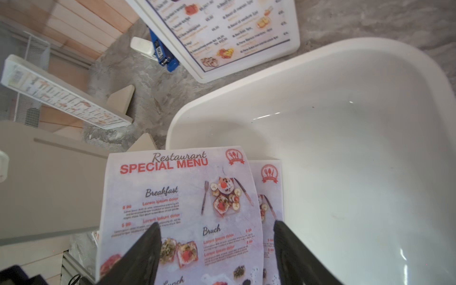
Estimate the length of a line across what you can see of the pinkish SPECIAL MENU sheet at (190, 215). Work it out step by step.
Actual size ≈ 14.3 cm
Opposite edges: (101, 215), (260, 215)
Size in the image = 260 - 101 = 159 px
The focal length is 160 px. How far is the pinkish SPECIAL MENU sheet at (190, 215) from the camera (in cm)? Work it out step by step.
Distance = focal length * actual size / size in the image = 160 * 14.3 / 159 = 14.4 cm
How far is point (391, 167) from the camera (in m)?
0.141
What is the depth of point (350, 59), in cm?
12.6
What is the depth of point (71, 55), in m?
0.647
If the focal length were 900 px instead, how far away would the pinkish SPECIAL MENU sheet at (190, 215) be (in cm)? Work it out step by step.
Distance = focal length * actual size / size in the image = 900 * 14.3 / 159 = 80.9 cm
